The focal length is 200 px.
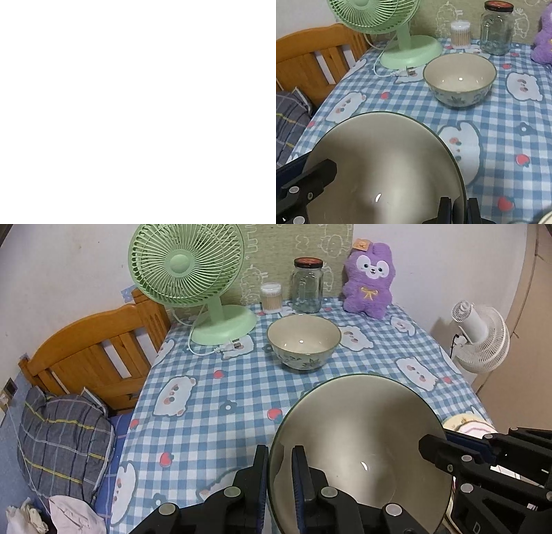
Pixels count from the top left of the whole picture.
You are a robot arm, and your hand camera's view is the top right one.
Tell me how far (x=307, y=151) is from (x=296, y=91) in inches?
27.90

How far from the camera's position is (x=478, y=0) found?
47.7 cm

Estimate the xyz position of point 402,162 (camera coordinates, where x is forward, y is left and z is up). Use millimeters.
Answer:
(149, 9, -38)

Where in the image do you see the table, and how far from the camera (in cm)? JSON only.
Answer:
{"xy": [540, 112], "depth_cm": 32.6}

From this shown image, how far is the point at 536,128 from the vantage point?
301 millimetres

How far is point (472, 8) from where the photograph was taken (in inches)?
19.71

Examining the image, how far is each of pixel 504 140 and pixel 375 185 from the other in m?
0.227

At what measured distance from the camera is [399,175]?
0.500 ft

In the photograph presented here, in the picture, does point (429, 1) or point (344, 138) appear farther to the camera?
point (429, 1)

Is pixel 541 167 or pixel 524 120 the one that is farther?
pixel 524 120

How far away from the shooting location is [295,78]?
2.912ft

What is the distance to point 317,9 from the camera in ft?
2.029

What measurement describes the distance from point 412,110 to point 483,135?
14.3cm

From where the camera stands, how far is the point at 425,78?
1.106 feet

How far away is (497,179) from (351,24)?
0.429 meters

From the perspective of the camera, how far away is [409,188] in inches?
5.87

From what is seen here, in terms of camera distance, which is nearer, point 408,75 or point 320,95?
point 408,75

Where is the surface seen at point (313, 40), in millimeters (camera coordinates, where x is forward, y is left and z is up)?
(697, 408, 299)
